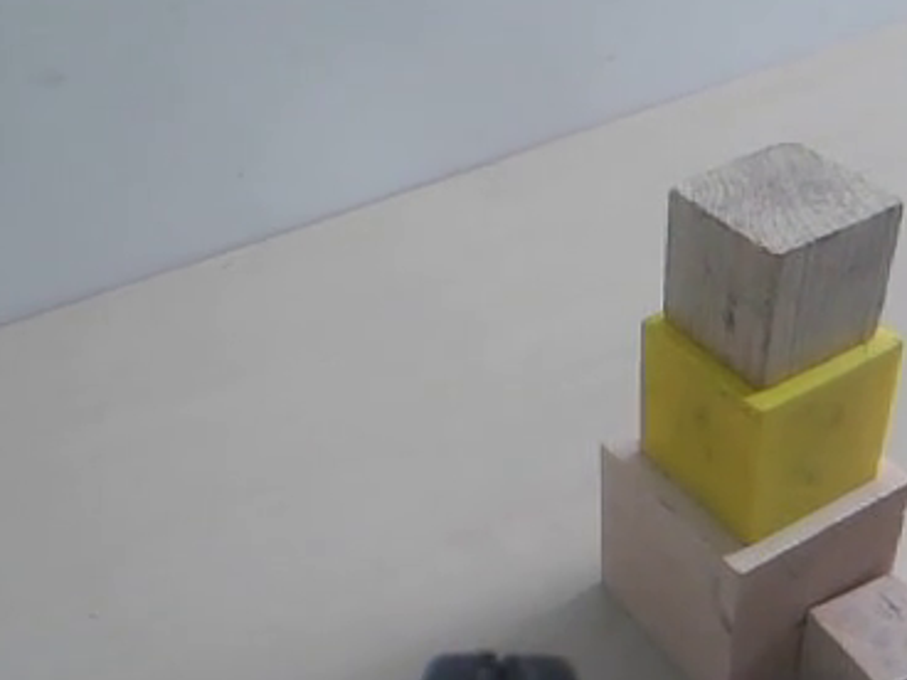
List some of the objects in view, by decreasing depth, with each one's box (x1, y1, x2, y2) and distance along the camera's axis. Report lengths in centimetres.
yellow block: [641, 315, 905, 544]; 35.1 cm
gray wooden block: [663, 143, 902, 389]; 31.5 cm

